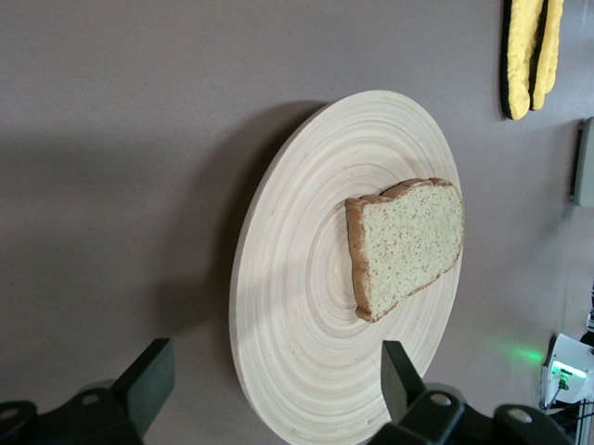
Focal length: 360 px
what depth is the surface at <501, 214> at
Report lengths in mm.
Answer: The surface at <501, 214> is at a depth of 632 millimetres.
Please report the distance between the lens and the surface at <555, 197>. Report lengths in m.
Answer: From the viewpoint of this photo, the surface at <555, 197> is 0.900 metres away.
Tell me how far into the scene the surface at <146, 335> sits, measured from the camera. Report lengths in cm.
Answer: The surface at <146, 335> is at a depth of 21.9 centimetres.
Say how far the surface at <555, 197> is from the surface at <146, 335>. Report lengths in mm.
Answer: Measured in 3D, the distance from the surface at <555, 197> to the surface at <146, 335> is 1014 millimetres.
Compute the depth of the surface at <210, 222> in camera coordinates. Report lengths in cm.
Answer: The distance from the camera to the surface at <210, 222> is 24.1 centimetres.
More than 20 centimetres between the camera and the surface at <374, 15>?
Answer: yes
